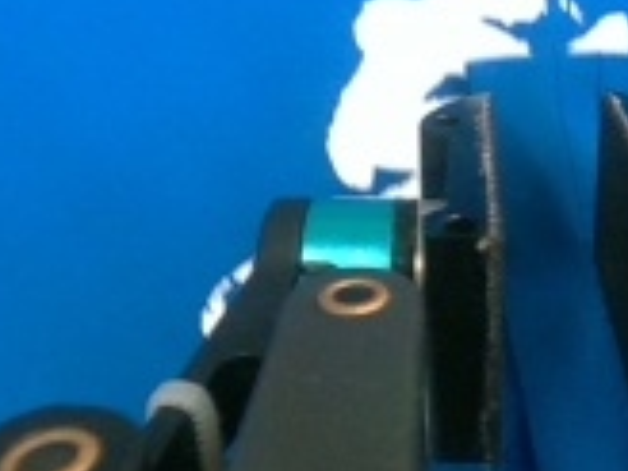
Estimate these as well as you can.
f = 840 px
Is it the spot at pixel (x=595, y=82) or the spot at pixel (x=147, y=1) that's closer to the camera?
The spot at pixel (x=595, y=82)
Camera-to-spot at pixel (x=465, y=373) range? A rough figure will do.
About 0.08 meters
What's the distance to the spot at pixel (x=78, y=269) from the camera position? A rough figure will do.
About 0.12 meters
What's the depth of the spot at pixel (x=358, y=384) in this frame? A rough figure will do.
About 0.06 meters
How far are the spot at pixel (x=78, y=269) and the spot at pixel (x=595, y=82) from each other? A rough figure will do.
About 0.07 meters
The spot at pixel (x=465, y=434) — depth? A rough figure will do.
About 0.09 meters
Please report the distance between the lens and the spot at pixel (x=507, y=24). A rough figure will do.
About 0.12 meters
